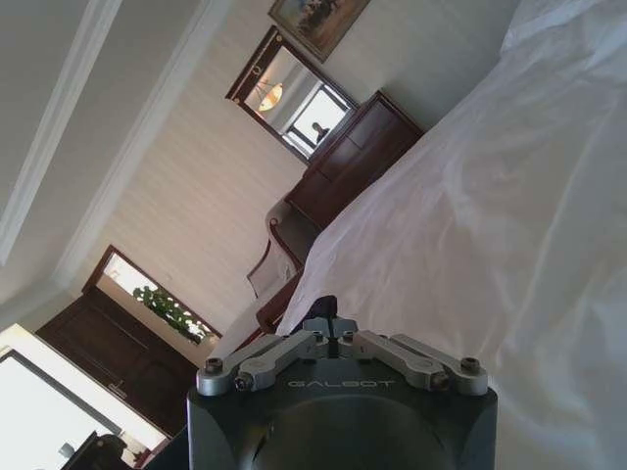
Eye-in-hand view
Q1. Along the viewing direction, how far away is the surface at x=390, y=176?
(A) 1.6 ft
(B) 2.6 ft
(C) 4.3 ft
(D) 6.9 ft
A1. C

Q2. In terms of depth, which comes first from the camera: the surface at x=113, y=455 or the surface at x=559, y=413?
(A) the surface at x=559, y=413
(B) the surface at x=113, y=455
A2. A

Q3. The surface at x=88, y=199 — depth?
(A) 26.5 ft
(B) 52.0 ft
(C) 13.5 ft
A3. C

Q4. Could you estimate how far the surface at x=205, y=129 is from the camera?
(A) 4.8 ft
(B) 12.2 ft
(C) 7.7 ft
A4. B

